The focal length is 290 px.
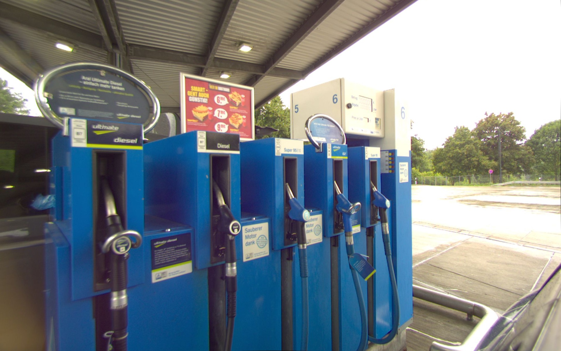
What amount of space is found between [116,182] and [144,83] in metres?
0.57

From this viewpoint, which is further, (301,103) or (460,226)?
(460,226)

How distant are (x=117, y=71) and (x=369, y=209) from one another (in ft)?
38.5

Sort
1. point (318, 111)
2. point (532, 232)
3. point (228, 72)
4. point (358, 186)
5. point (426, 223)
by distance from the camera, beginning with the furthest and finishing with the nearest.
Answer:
point (358, 186), point (426, 223), point (532, 232), point (318, 111), point (228, 72)

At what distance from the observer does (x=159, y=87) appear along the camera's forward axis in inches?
41.6

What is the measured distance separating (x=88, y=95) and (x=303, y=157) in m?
15.7

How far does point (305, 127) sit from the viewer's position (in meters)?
1.95

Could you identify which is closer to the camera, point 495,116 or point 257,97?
point 257,97

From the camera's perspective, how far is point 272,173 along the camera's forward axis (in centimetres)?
201

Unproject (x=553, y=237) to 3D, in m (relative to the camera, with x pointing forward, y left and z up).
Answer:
(6.87, -6.55, -1.48)

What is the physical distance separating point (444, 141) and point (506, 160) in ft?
32.0

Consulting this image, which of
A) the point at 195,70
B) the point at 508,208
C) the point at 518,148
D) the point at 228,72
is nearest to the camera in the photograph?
the point at 195,70

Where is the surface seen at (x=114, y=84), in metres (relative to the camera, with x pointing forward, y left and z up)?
(1.01, 0.57, 0.29)

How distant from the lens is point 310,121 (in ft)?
6.03

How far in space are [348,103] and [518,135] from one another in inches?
2397

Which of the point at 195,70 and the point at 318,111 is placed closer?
the point at 195,70

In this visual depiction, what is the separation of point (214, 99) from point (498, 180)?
64.9m

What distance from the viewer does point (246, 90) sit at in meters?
1.69

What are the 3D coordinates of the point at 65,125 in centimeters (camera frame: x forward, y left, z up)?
(204, 149, 32)

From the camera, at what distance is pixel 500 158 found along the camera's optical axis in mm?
49263

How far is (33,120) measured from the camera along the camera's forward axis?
1912mm

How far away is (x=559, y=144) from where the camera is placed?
1846 inches

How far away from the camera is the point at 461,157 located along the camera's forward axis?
4934cm
